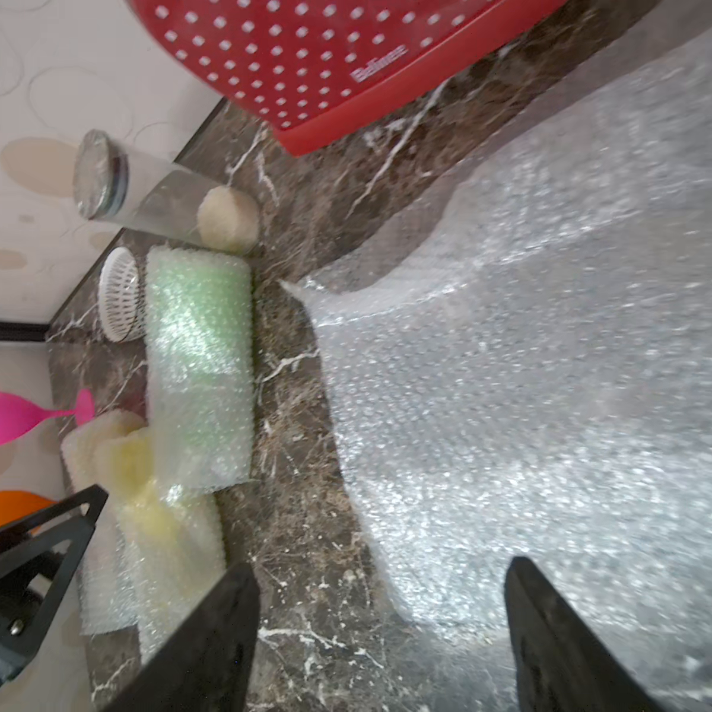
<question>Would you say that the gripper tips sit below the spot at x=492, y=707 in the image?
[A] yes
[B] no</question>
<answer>[B] no</answer>
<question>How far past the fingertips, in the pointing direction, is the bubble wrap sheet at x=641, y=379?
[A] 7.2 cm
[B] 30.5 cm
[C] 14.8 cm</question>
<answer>[C] 14.8 cm</answer>
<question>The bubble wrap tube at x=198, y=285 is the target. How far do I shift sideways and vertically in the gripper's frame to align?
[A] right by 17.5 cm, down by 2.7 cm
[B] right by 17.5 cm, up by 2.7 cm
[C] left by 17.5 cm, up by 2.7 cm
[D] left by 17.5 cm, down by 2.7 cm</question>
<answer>[D] left by 17.5 cm, down by 2.7 cm</answer>
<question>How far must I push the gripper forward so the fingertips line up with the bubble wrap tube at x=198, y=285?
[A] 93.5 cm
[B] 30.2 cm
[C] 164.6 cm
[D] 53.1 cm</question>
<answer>[B] 30.2 cm</answer>
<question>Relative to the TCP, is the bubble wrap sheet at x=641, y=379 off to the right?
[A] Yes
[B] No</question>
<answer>[A] Yes</answer>
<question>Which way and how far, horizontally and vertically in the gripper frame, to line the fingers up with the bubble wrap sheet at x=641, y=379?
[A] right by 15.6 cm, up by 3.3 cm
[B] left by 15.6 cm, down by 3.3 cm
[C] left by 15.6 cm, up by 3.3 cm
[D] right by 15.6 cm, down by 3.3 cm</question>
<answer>[D] right by 15.6 cm, down by 3.3 cm</answer>
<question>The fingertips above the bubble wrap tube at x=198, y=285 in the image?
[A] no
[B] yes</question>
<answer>[A] no</answer>
